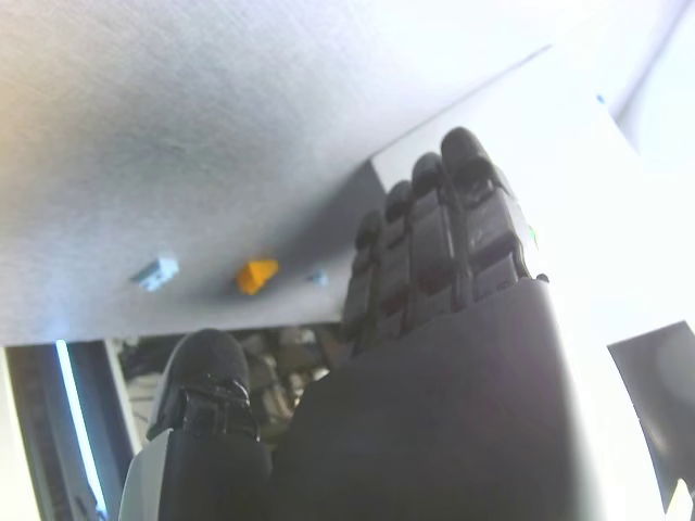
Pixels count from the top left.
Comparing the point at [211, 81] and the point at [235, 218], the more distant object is the point at [235, 218].
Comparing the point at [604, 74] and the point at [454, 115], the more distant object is the point at [604, 74].
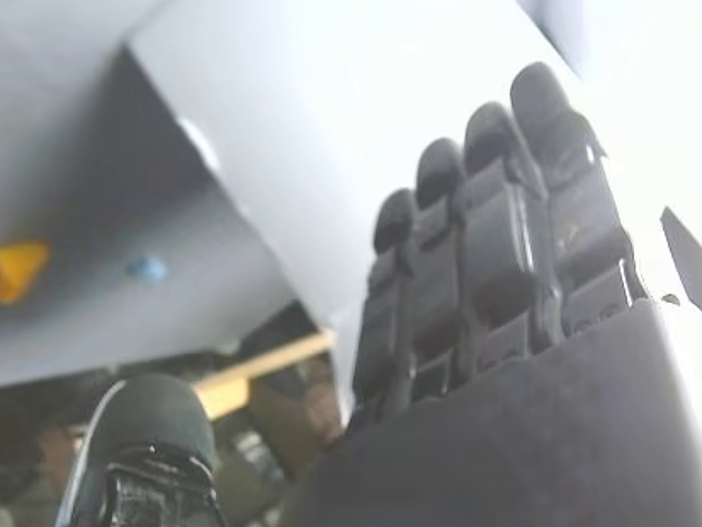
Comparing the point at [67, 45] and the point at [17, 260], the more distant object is the point at [17, 260].
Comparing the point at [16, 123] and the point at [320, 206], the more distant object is the point at [16, 123].
